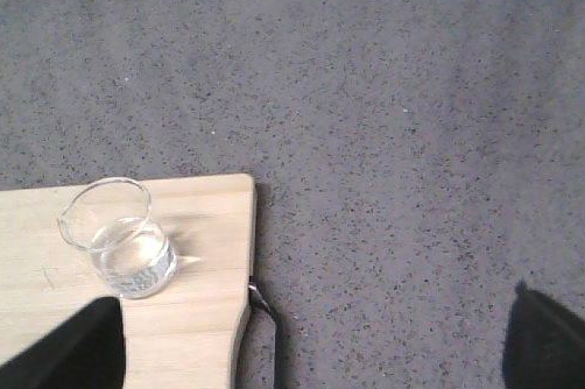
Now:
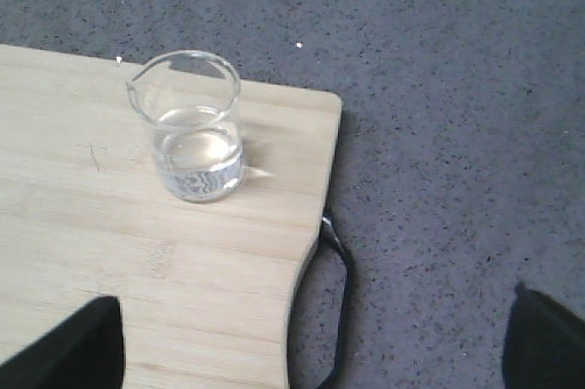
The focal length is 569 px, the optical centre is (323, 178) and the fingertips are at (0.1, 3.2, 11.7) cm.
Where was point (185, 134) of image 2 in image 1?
[116, 248]
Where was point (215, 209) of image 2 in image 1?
[156, 300]
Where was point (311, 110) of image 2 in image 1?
[227, 192]
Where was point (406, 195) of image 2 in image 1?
[320, 247]
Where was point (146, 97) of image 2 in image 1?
[74, 229]
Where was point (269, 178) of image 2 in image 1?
[199, 262]
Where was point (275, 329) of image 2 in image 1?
out of view
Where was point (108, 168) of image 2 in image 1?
[62, 285]
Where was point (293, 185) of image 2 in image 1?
[220, 264]
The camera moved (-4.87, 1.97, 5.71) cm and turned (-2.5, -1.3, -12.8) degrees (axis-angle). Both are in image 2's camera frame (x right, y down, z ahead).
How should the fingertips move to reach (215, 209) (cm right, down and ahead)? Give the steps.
In image 1: (156, 300)
Lens distortion: small
Corrected for the turn = (156, 300) rotated by (2.5, 1.3, 12.8) degrees = (151, 236)
Parallax in x = 151 - 215 = -64 px
Pixels from centre = 151 - 323 = -172 px
Depth = (focal length * move right - pixels from centre * move ahead) / parallax = (569 * (-4.87) - (-172) * 5.71) / (-64) = (-2771.03 - (-982.12)) / (-64) = -1788.91 / (-64) = 28.0 cm
Right of the camera = (x - centre x) * depth / focal length = (215 - 323) * 28.0 / 569 = -5.3 cm
Down from the camera = (y - centre y) * depth / focal length = (209 - 178) * 28.0 / 569 = 1.5 cm
From the fingertips = (right, down, depth) - fingertips = (-5.3, 1.5, 28.0) - (0.1, 3.2, 11.7) = (-5.4, -1.7, 16.3) cm
If I closed now, would that point be between the fingertips? no
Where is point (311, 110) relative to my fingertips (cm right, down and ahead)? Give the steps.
In image 1: (227, 192)
Lens distortion: small
Corrected for the turn = (227, 192) rotated by (2.5, 1.3, 12.8) degrees = (242, 147)
Parallax in x = 242 - 311 = -69 px
Pixels from centre = 242 - 323 = -81 px
Depth = (focal length * move right - pixels from centre * move ahead) / parallax = (569 * (-4.87) - (-81) * 5.71) / (-69) = (-2771.03 - (-462.51)) / (-69) = -2308.52 / (-69) = 33.5 cm
Right of the camera = (x - centre x) * depth / focal length = (311 - 323) * 33.5 / 569 = -0.7 cm
Down from the camera = (y - centre y) * depth / focal length = (110 - 178) * 33.5 / 569 = -4.0 cm
From the fingertips = (right, down, depth) - fingertips = (-0.7, -4.0, 33.5) - (0.1, 3.2, 11.7) = (-0.8, -7.2, 21.8) cm
If I closed now, would that point be between the fingertips? no
